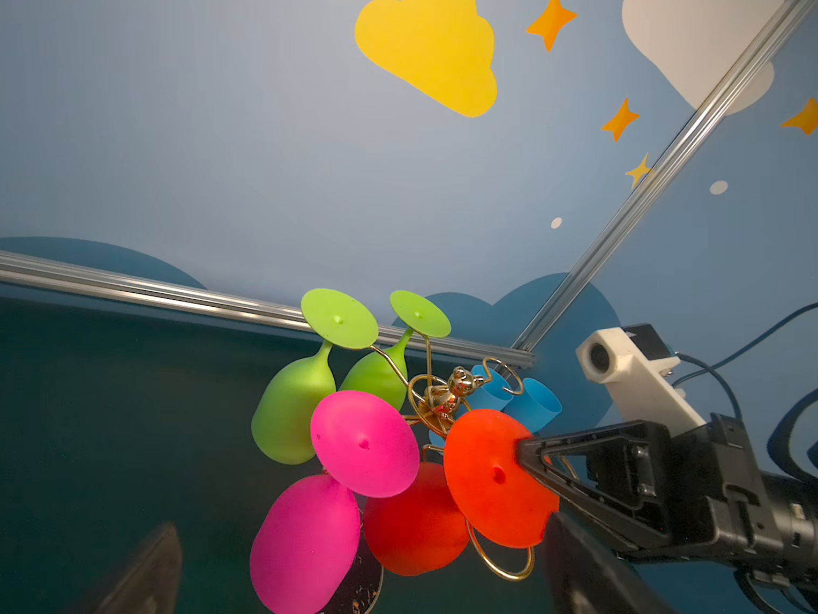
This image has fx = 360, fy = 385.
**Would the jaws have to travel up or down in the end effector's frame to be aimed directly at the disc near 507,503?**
Down

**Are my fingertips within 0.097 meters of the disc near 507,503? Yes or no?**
No

